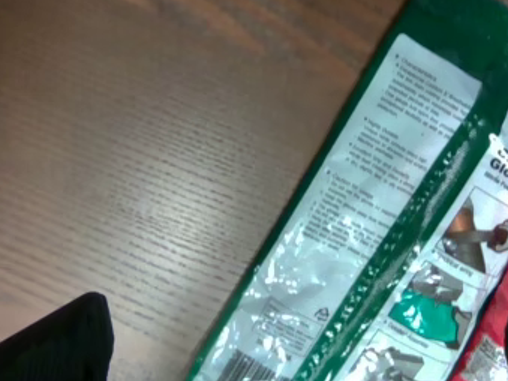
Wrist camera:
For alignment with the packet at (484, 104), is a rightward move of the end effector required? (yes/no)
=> Yes.
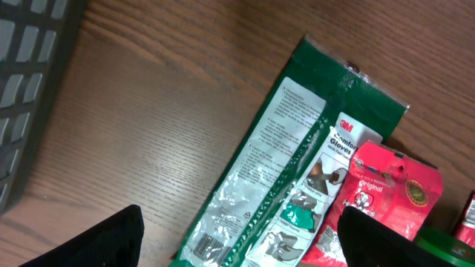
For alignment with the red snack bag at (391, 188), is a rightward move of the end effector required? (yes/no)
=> Yes.
